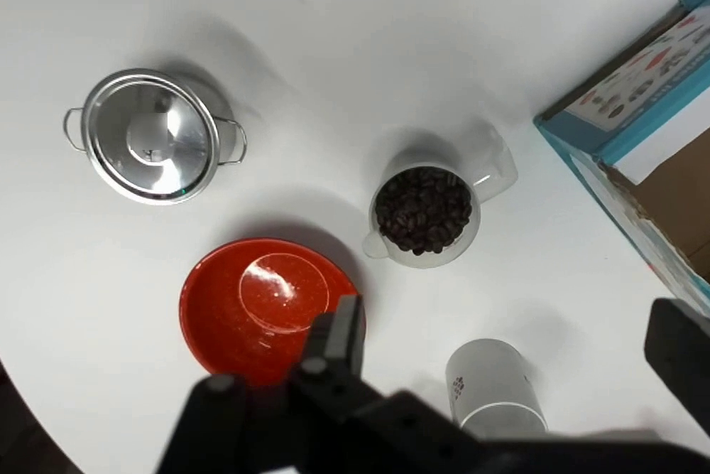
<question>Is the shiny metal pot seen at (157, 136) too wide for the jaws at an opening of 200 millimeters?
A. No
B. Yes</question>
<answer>A.</answer>
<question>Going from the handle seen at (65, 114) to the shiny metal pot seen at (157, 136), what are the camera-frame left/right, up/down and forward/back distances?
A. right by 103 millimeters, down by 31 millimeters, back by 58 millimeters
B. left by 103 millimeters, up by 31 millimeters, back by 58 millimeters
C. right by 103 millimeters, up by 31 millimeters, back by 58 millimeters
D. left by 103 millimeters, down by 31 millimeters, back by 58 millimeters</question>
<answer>A.</answer>
